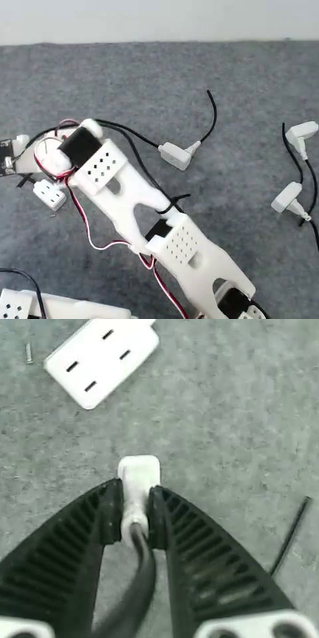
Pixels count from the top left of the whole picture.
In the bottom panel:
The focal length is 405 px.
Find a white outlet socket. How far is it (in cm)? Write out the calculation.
Location: (104, 352)
Edges: (85, 324), (130, 373)
Size in the image = √((130 - 85)² + (373 - 324)²) = 67 px
Real size ≈ 3.0 cm
Depth = focal length × real size / size in the image = 405 × 3.0 / 67 = 18.1 cm
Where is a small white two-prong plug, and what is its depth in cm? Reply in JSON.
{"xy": [138, 477], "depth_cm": 14.7}
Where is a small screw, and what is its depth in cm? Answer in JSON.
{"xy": [28, 352], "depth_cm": 19.4}
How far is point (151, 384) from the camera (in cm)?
21.8
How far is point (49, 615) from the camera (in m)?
0.081
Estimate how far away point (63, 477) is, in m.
0.210
